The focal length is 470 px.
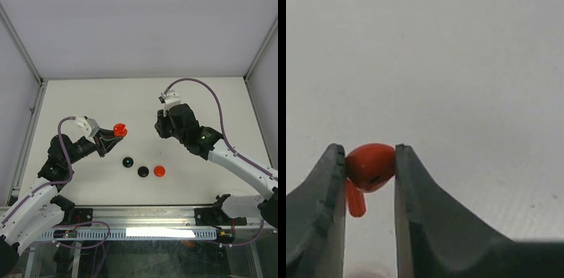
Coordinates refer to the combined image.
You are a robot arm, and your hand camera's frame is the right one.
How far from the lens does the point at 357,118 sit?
356 millimetres

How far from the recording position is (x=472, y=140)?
1.154 feet

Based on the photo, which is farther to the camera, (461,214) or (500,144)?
(500,144)

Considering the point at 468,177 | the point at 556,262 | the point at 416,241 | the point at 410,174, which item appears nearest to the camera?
the point at 556,262

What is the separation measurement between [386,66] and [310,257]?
0.30 meters

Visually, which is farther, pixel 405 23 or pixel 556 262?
pixel 405 23

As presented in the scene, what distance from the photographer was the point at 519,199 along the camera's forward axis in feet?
1.14

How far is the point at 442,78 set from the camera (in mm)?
357

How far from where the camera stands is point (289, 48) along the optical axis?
1.192 feet

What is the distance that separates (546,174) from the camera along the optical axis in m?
0.35

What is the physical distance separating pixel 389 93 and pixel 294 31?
93 mm

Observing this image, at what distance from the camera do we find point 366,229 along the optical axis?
0.35 meters

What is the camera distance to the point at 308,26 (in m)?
0.36

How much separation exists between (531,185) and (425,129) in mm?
85

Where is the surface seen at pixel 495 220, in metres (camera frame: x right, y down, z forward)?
(0.049, 0.057, 0.347)

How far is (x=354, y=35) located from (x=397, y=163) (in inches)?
10.06

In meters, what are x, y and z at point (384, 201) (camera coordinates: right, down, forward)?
(-0.030, 0.046, 0.350)
